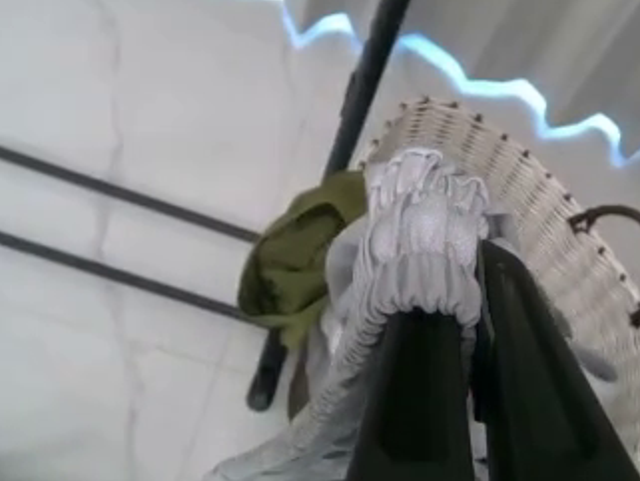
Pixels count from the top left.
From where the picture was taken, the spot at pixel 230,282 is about 1.107 m away.
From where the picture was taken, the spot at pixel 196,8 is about 1.400 m away.
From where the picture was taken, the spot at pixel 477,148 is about 0.806 m away.
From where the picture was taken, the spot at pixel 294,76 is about 1.368 m away.
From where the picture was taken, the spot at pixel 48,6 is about 1.328 m away.
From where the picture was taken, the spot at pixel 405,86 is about 1.418 m away.
